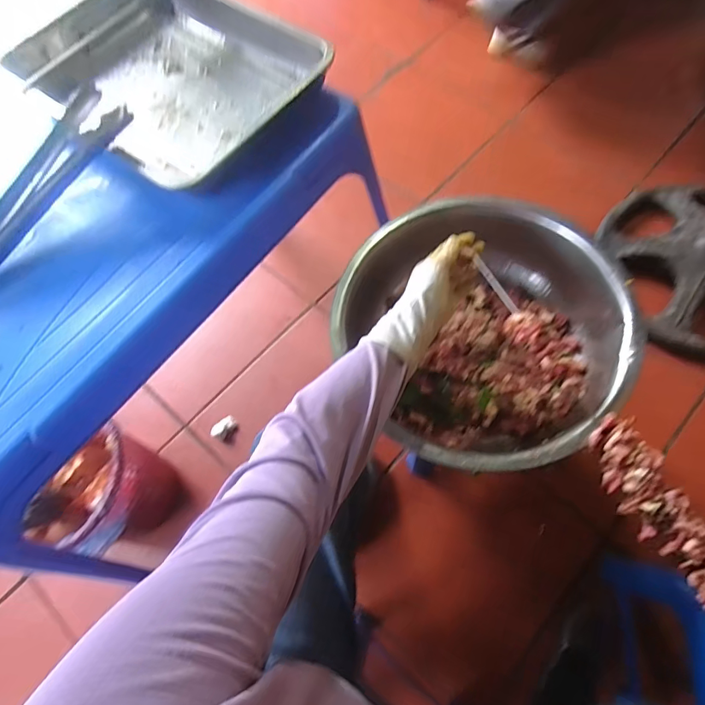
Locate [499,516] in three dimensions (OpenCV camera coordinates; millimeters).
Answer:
(297, 331, 800)

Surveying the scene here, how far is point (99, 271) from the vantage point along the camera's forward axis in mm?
541

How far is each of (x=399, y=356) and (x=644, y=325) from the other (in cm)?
76.9

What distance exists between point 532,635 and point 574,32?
168.5cm

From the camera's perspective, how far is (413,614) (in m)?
0.746

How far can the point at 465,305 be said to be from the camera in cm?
67.8

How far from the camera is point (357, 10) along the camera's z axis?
1523 millimetres

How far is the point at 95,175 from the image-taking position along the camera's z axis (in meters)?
0.585

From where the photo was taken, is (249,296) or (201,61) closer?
(201,61)

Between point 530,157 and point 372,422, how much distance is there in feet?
3.708

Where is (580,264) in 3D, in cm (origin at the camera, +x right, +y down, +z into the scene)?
(33.3, -12.6, 59.4)

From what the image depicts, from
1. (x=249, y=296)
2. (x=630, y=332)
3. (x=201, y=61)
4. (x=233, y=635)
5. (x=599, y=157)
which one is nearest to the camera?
(x=233, y=635)

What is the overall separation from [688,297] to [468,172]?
24.63 inches

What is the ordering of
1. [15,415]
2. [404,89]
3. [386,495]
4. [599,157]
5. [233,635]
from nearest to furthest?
[233,635] → [15,415] → [386,495] → [599,157] → [404,89]

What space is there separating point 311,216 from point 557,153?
29.64 inches

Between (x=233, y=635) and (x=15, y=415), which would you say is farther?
(x=15, y=415)

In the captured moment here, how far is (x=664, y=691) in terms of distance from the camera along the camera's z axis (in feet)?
1.911

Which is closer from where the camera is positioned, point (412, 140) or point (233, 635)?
point (233, 635)

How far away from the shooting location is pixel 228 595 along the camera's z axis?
0.697 feet

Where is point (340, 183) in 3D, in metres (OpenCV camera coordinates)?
(-0.021, -0.404, 1.070)

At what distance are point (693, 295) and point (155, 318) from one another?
104.9cm

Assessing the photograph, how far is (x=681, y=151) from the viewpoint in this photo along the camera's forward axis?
44.70 inches

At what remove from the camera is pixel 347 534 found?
0.736m
